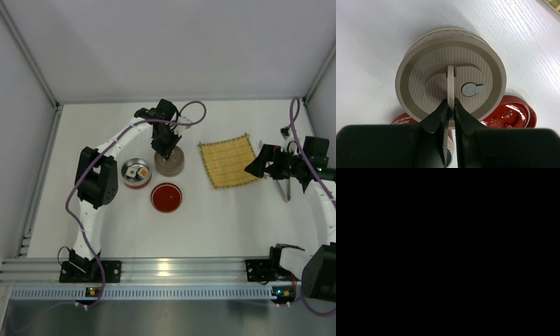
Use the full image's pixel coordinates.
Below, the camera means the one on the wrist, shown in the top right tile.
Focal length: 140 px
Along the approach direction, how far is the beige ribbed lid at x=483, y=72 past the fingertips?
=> around 1.8 centimeters
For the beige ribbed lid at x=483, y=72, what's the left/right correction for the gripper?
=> right: 3.3 centimeters
